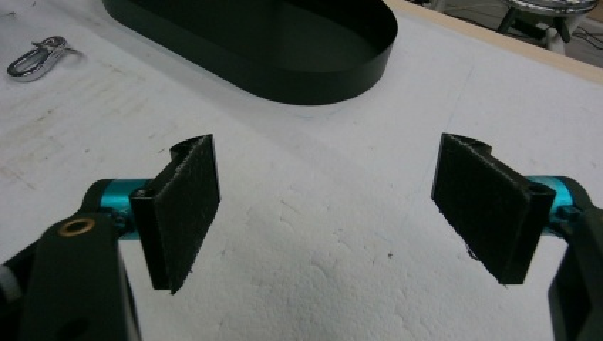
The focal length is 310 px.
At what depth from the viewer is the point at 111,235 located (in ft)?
0.212

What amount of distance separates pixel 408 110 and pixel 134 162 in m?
0.192

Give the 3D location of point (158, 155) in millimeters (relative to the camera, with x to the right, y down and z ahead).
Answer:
(-86, -10, 188)

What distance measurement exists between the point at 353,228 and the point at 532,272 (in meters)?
0.096

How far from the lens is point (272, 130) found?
20.7 cm

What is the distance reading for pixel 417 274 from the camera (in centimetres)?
15.6

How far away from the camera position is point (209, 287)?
0.144 m

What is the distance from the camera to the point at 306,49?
0.271 meters

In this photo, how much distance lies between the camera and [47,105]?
207 mm

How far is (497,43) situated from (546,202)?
0.312 m

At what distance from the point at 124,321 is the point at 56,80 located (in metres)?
0.249

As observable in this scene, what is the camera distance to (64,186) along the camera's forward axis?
0.558 ft

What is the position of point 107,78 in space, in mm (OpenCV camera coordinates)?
(-143, -69, 227)

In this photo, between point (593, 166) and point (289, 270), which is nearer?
point (289, 270)

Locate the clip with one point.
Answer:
(36,58)

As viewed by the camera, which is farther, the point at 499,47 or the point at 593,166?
the point at 499,47

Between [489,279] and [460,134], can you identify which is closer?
[489,279]

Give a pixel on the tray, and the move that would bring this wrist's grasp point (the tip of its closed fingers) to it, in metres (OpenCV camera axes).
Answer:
(285, 43), offset (-0.022, -0.122, 0.161)

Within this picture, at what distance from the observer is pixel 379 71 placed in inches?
9.35
